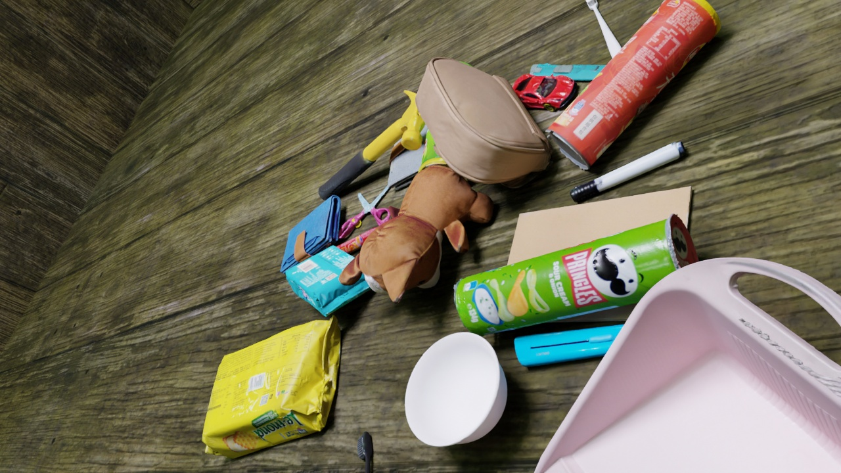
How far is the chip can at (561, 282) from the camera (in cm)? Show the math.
Opposite edges: (459, 317), (693, 248)
True size across the view ≈ 24.3 cm
Size in pixels = √((693 − 459)² + (317 − 248)²) = 244 px
Focal length ≈ 600 px
Depth = focal length × true size / size in pixels = 600 × 24.3 / 244 = 59.8 cm
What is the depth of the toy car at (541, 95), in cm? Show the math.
Opposite edges: (512, 86), (578, 89)
True size across the view ≈ 9.1 cm
Size in pixels = √((578 − 512)² + (89 − 86)²) = 66 px
Depth = focal length × true size / size in pixels = 600 × 9.1 / 66 = 82.7 cm
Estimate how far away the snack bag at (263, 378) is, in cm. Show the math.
Opposite edges: (333, 316), (205, 451)
True size across the view ≈ 26.7 cm
Size in pixels = √((333 − 205)² + (451 − 316)²) = 186 px
Depth = focal length × true size / size in pixels = 600 × 26.7 / 186 = 86.1 cm
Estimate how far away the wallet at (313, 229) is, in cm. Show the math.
Opposite edges: (338, 196), (281, 272)
True size across the view ≈ 16.3 cm
Size in pixels = √((338 − 281)² + (272 − 196)²) = 95 px
Depth = focal length × true size / size in pixels = 600 × 16.3 / 95 = 102.9 cm
